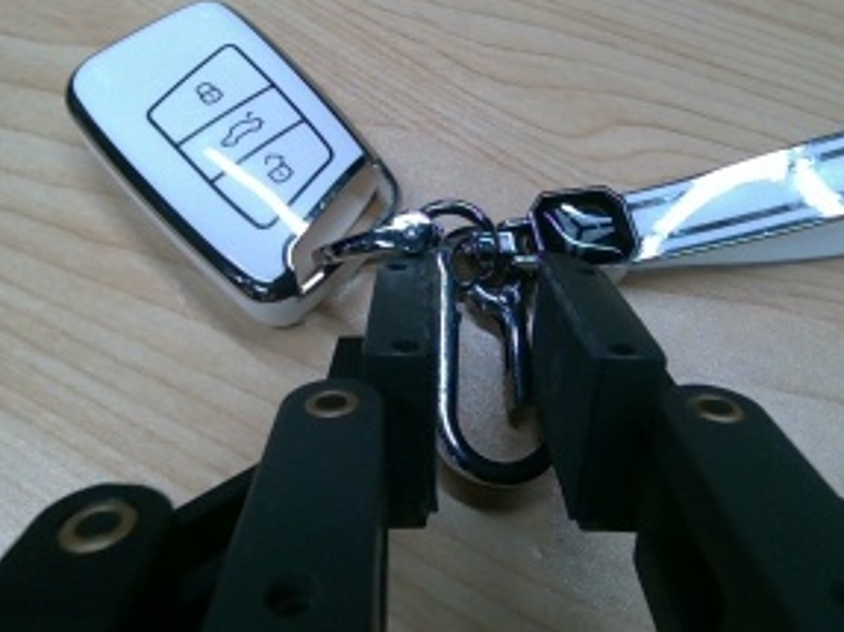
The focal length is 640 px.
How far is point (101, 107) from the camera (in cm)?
11.4
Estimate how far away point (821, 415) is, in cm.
11.0
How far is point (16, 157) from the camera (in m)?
0.13
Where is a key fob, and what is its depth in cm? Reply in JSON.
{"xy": [233, 151], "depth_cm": 11.2}
